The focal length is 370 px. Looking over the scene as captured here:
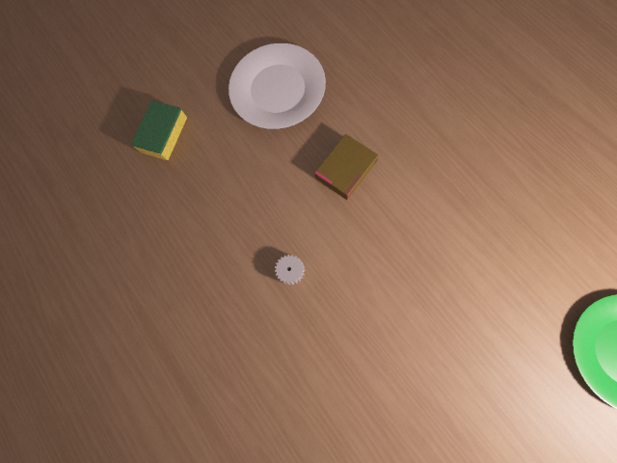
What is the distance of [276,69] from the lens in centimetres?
71.9

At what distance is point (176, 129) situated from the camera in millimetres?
691

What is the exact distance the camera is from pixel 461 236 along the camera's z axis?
0.62m

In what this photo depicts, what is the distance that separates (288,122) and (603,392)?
25.57 inches

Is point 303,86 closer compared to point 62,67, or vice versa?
point 303,86

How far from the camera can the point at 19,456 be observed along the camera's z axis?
0.59 meters

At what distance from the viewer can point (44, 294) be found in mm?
651

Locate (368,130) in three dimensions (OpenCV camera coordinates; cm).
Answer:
(11.0, -18.4, 67.6)

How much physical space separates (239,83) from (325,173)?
0.26m

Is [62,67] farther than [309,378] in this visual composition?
Yes

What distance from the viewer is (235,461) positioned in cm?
56.2

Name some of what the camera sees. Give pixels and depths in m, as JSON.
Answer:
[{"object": "sponge", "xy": [159, 130], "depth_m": 0.674}, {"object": "plate", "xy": [277, 86], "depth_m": 0.710}, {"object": "box", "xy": [346, 166], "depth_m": 0.635}, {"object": "gear", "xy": [285, 267], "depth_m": 0.605}]

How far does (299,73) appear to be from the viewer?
712mm

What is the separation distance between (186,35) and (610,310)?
903 millimetres

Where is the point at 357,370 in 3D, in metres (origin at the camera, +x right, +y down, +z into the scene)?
(0.076, 0.218, 0.580)

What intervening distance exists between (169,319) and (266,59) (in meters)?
0.52

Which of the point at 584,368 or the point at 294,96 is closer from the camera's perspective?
the point at 584,368

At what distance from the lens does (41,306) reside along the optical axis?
25.43 inches
